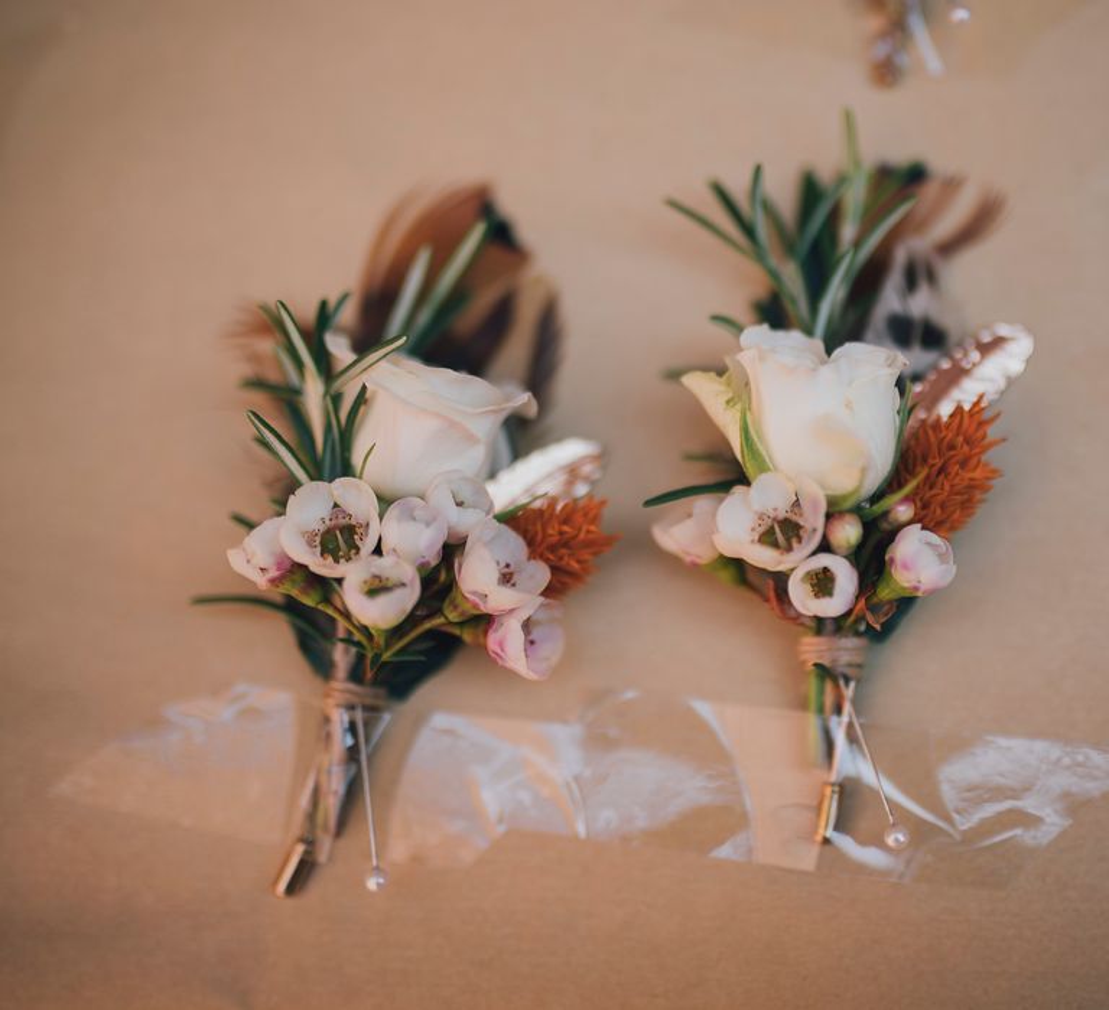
Question: Any idea how wide the orange spiky flower near (x=949, y=468) is? Reply in plain English.
Answer: Best guess: 1.4 cm.

Question: In the real world, how long is the white rose bloom near (x=809, y=407)? Reply in plain English.
Answer: It measures roughly 3.1 cm.

Question: How far is the silver pin near (x=368, y=802) to the white rose bloom near (x=809, y=407)? Reply in plain English.
Answer: Just about 8.7 cm.

